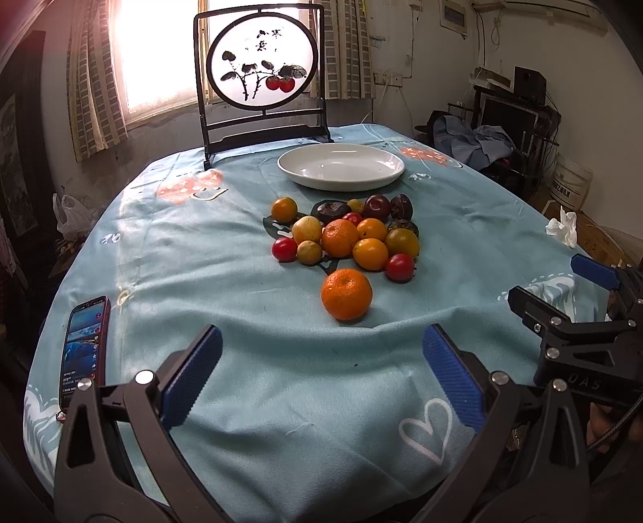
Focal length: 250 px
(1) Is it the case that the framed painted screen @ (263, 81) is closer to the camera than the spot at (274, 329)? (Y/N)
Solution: N
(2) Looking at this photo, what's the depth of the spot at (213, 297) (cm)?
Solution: 24.5 cm, roughly.
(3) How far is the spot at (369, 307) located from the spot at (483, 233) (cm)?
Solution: I get 23.1 cm.
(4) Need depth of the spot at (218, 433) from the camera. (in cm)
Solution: It's roughly 12.6 cm from the lens.
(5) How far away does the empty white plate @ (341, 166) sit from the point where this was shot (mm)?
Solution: It's roughly 523 mm from the lens.
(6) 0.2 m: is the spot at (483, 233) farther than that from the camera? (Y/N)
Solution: Y
